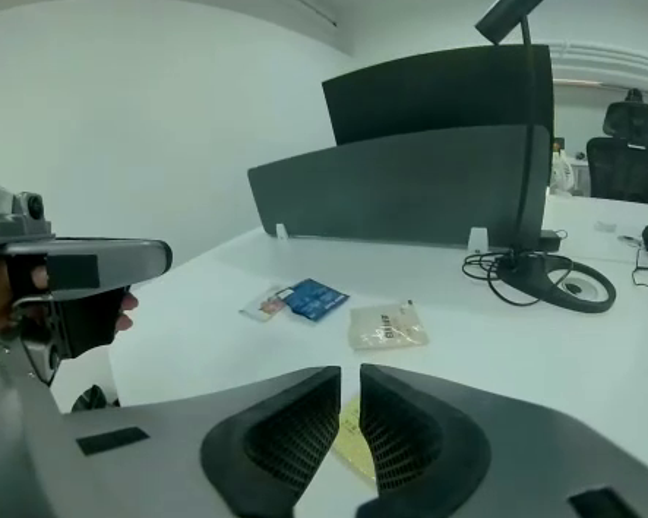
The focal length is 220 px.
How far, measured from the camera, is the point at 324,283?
436 mm

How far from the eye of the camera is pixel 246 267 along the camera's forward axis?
602 mm

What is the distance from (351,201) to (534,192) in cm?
39.7

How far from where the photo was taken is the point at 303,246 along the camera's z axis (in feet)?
2.137

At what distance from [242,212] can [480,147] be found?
161.2cm

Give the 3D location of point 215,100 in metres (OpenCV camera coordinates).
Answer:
(-0.825, -1.157, 1.354)

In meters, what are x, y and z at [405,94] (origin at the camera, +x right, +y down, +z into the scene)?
(0.202, -0.427, 0.463)

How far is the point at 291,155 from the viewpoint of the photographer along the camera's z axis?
198.4cm

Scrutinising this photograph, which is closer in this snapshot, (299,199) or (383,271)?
(383,271)

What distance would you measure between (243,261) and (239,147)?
1.324m

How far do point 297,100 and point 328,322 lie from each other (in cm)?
239.5

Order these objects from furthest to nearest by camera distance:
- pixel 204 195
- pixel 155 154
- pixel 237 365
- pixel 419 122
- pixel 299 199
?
pixel 204 195 > pixel 155 154 > pixel 299 199 > pixel 419 122 > pixel 237 365

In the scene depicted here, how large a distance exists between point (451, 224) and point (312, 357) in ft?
1.232

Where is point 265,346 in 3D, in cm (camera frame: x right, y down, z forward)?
(-8.7, 12.6, 30.9)

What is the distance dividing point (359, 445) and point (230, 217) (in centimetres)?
164.6

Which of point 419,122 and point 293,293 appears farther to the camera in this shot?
point 419,122

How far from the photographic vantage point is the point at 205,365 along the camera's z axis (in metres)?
0.292

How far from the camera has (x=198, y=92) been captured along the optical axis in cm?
124.7

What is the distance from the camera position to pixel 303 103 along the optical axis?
2.032m

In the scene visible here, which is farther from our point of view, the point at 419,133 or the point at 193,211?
the point at 193,211

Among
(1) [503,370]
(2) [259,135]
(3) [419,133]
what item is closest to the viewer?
(1) [503,370]

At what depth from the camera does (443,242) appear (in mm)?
443

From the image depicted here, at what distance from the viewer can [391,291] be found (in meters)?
0.360
